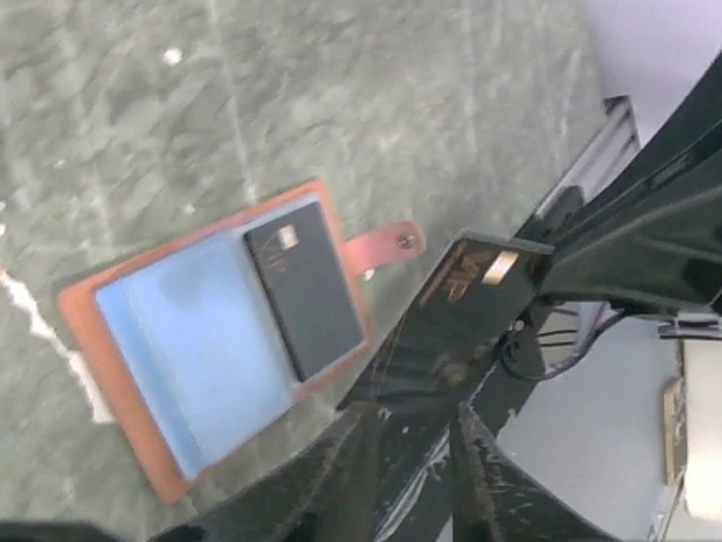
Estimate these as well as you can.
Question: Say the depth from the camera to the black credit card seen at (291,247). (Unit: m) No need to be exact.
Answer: 0.34 m

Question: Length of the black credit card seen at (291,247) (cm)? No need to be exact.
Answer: 9 cm

